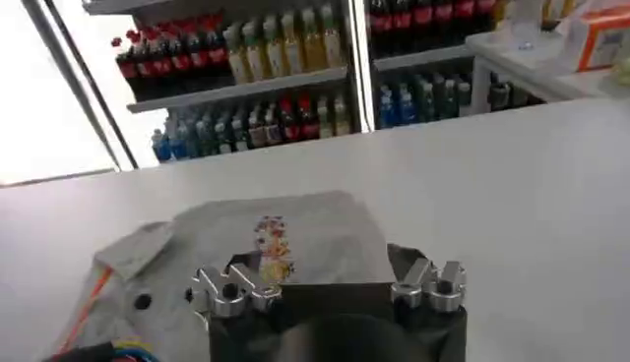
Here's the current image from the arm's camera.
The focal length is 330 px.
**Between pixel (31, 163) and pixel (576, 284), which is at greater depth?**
That's pixel (31, 163).

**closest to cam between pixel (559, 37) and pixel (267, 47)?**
Pixel (559, 37) is closer.

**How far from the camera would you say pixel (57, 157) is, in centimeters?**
Maybe 222.6 centimeters.

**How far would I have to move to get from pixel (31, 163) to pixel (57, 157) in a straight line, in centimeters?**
roughly 21.0 centimeters

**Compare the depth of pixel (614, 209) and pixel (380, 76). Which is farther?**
I'd go with pixel (380, 76).

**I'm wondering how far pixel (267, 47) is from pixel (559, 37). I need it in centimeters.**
I get 89.7 centimeters.

